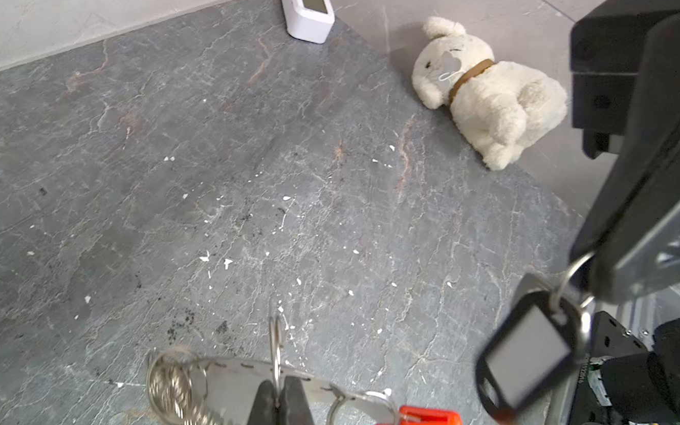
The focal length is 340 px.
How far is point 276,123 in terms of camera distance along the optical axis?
48.4cm

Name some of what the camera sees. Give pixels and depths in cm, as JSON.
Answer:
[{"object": "keys", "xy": [528, 367], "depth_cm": 10.4}]

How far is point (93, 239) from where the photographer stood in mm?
307

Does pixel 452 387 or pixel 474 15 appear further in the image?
pixel 474 15

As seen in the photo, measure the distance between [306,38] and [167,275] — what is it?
0.46 meters

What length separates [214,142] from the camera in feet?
1.39

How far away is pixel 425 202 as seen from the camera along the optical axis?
523 millimetres

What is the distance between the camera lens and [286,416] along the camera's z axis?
3.00 inches

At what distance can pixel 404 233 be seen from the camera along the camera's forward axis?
47.7 cm

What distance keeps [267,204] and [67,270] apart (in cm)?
21.7

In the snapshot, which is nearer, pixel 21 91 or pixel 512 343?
pixel 512 343

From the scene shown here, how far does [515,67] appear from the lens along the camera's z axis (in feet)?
1.93

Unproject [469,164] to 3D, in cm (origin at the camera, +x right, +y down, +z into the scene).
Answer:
(20.5, -7.5, 60.8)

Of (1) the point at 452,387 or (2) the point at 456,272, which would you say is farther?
(2) the point at 456,272

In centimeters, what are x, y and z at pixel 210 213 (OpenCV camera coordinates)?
(-15.0, 0.0, 37.4)

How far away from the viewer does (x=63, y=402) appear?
0.24 m

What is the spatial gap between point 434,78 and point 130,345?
57.6cm

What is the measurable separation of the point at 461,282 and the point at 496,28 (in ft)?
1.36
